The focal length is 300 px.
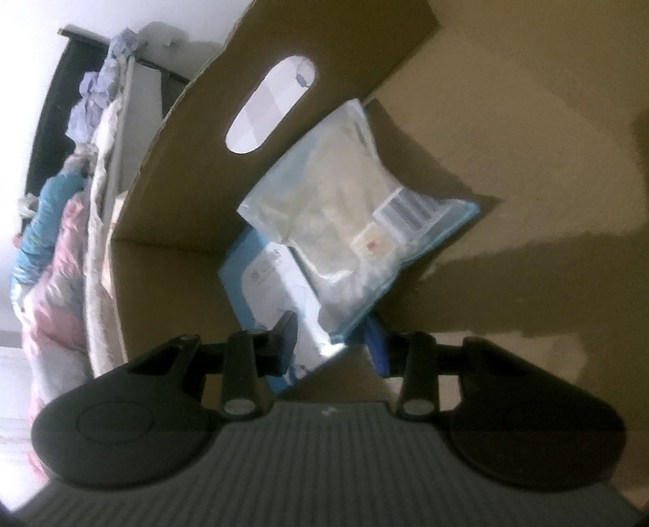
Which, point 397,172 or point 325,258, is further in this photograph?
point 397,172

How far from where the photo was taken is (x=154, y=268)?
171mm

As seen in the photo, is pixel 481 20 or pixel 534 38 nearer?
pixel 534 38

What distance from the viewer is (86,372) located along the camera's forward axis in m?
0.526

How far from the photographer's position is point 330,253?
160mm

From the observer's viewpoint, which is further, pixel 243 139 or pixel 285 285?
pixel 243 139

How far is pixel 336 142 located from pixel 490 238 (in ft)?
0.333

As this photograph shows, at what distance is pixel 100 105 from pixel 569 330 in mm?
1523

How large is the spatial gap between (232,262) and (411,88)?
17.2 centimetres

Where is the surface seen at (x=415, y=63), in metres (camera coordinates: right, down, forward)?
(0.060, -0.132, 0.180)

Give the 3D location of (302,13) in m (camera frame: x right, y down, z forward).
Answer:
(-0.016, -0.132, 0.131)

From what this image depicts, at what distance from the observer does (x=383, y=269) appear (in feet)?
0.475

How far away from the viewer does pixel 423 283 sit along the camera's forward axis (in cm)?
16.3

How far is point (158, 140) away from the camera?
0.151m

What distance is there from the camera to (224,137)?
173 mm

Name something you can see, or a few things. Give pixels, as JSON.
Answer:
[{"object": "clear packet", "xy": [357, 219]}]

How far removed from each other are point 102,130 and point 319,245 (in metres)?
1.157

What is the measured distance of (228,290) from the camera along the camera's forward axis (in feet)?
0.648
